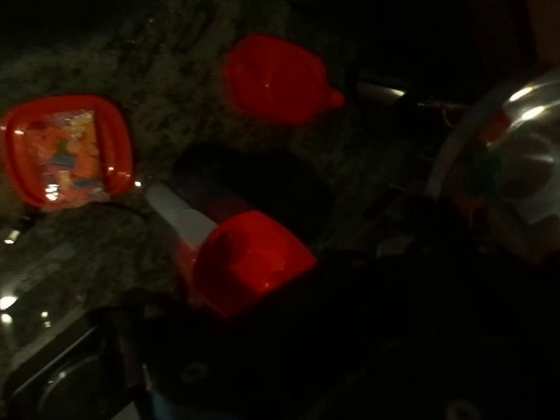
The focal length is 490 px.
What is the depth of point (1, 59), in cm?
61.5
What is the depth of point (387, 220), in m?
0.984
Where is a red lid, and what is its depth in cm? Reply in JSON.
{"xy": [280, 91], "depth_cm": 83.3}
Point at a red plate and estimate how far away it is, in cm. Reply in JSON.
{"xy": [111, 131], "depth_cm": 70.3}
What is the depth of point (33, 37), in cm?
62.8
